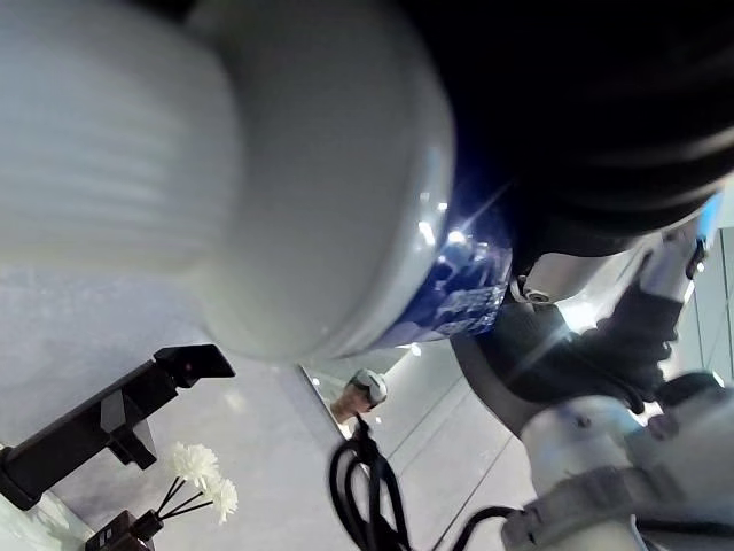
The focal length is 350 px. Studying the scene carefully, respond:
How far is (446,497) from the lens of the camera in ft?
2.350

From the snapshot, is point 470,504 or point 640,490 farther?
point 470,504

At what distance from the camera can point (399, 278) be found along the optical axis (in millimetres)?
51

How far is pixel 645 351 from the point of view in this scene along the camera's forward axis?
242 mm

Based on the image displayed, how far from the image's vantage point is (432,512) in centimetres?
69.2

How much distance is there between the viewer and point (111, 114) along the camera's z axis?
0.113 feet

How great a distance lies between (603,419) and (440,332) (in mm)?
182

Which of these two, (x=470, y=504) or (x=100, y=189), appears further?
(x=470, y=504)

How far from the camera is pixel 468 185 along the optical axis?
58mm

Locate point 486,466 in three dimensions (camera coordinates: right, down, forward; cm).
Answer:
(25.3, 40.8, 78.9)

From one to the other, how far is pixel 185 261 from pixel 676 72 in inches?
3.97

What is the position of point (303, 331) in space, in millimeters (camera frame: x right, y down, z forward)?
(-11, 7, 55)

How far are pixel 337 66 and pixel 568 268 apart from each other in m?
0.075

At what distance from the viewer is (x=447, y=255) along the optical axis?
63mm

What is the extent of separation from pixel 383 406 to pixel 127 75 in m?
0.642

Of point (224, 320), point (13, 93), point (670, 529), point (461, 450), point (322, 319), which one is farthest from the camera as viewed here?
point (461, 450)

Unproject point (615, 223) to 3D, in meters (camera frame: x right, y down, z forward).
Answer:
(0.043, -0.011, 0.061)

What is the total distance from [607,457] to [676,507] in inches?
1.46

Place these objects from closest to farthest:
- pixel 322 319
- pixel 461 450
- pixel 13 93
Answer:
pixel 13 93, pixel 322 319, pixel 461 450

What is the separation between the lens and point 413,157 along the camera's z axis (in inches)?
1.68

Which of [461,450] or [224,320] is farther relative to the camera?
[461,450]

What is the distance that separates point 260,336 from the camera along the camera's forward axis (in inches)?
2.76
